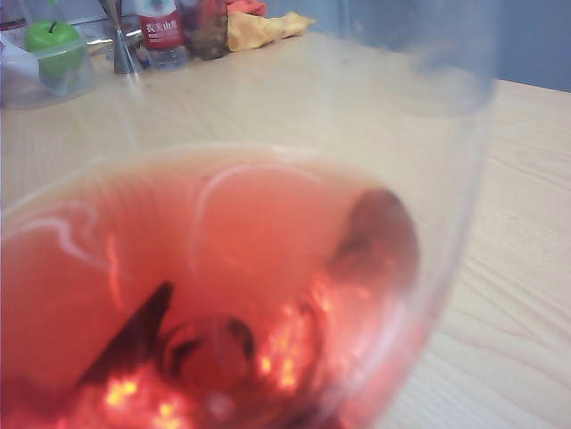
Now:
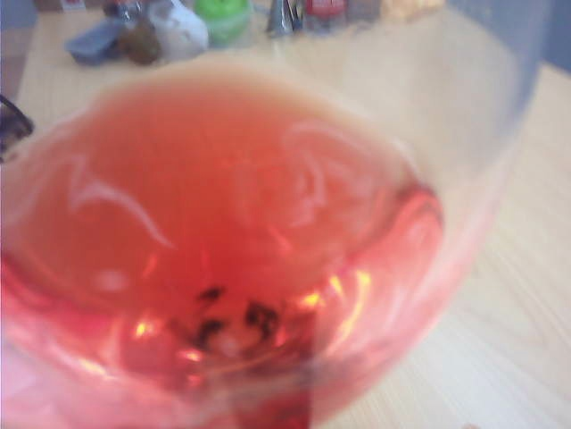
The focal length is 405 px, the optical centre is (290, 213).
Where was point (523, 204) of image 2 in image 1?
[367, 156]
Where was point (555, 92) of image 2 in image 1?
[394, 76]
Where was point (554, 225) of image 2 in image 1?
[399, 166]
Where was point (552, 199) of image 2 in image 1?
[395, 147]
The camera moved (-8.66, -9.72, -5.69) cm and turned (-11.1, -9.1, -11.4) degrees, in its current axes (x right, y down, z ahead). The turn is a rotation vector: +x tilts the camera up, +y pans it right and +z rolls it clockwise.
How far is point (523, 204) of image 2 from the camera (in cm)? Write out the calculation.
In image 1: (367, 156)
Lens distortion: small
Corrected for the turn = (367, 156) rotated by (11.1, 9.1, 11.4) degrees = (460, 93)
Disparity in y = 93 − 204 = -111 px
Pixels from centre = 93 − 213 = -120 px
Depth = (focal length × move down − pixels from centre × move ahead) ÷ disparity = (405 × (-9.72) − (-120) × (-5.69)) ÷ (-111) = (-3936.6 − 682.8) ÷ (-111) = -4619.4 ÷ (-111) = 41.6 cm
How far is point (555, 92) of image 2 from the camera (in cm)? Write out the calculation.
In image 1: (394, 76)
Lens distortion: small
Corrected for the turn = (394, 76) rotated by (11.1, 9.1, 11.4) degrees = (517, 4)
Disparity in y = 4 − 92 = -88 px
Pixels from centre = 4 − 213 = -209 px
Depth = (focal length × move down − pixels from centre × move ahead) ÷ disparity = (405 × (-9.72) − (-209) × (-5.69)) ÷ (-88) = (-3936.6 − 1189.21) ÷ (-88) = -5125.81 ÷ (-88) = 58.2 cm
